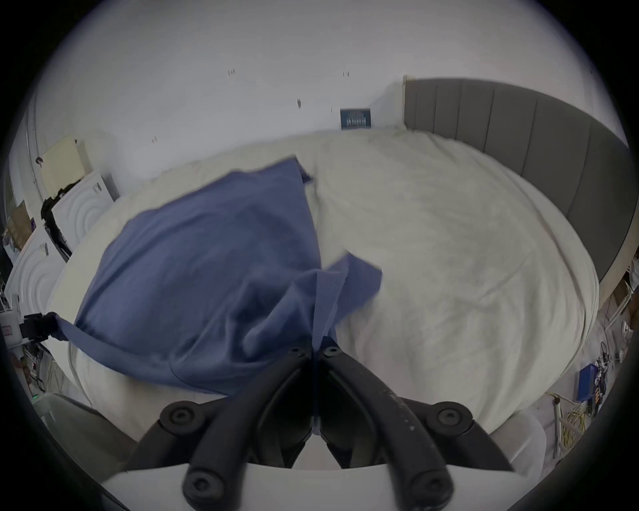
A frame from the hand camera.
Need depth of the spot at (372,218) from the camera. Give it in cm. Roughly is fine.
28 cm
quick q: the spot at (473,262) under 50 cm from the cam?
yes
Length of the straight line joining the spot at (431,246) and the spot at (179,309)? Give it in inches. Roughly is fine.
13 in
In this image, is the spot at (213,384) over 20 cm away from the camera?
no
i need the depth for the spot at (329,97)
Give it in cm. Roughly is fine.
80 cm
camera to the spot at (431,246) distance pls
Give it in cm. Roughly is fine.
23 cm
